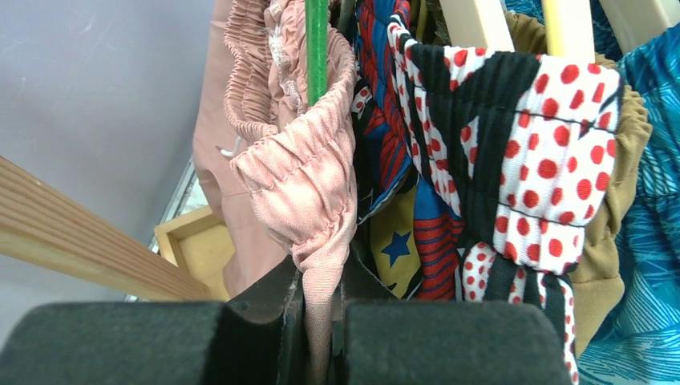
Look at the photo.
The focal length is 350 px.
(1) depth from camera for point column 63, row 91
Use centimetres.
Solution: 33.7 cm or so.
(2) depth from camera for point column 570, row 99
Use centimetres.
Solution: 6.4 cm or so.
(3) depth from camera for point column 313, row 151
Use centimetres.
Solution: 9.5 cm or so.
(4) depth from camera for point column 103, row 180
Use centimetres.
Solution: 41.8 cm or so.
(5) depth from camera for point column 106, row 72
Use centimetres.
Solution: 38.4 cm or so.
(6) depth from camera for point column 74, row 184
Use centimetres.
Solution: 37.6 cm or so.
